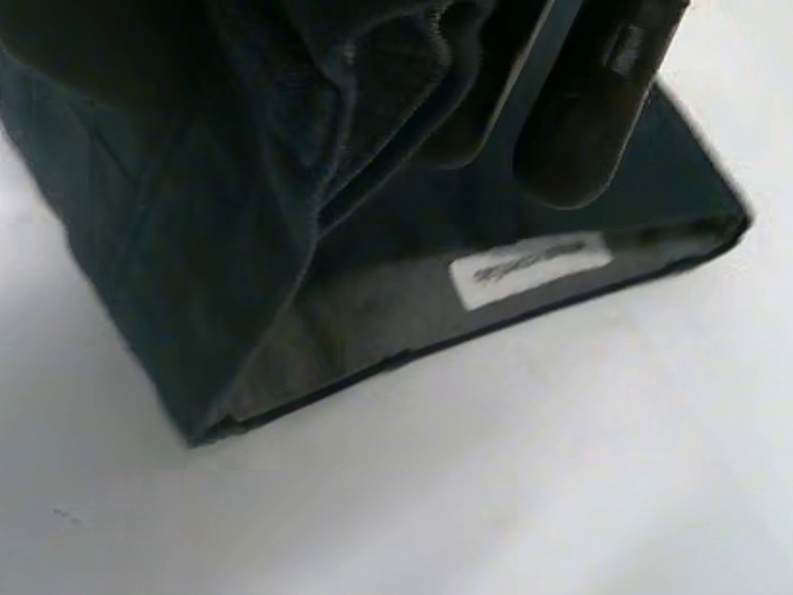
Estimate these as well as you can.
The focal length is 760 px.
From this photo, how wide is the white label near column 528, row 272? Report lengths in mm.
I'd say 17mm.
